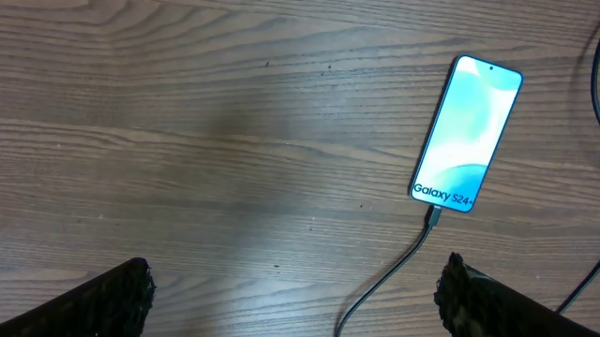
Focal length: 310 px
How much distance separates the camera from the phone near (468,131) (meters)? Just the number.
0.320
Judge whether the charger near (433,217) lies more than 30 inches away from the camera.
no
